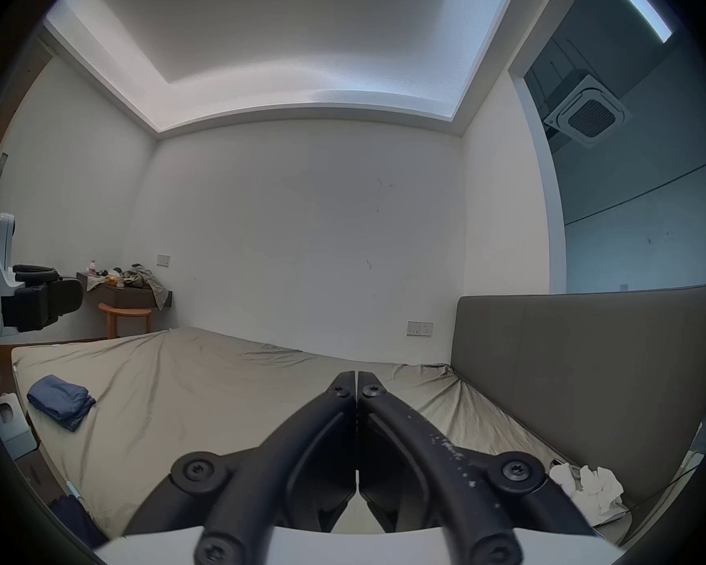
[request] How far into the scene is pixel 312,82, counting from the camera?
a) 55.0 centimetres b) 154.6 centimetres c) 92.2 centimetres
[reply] b) 154.6 centimetres
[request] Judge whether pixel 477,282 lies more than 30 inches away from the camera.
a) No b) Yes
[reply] b) Yes
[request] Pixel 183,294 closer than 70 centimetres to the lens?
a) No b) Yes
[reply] a) No
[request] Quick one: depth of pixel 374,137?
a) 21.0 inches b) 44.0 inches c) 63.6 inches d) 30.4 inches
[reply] c) 63.6 inches
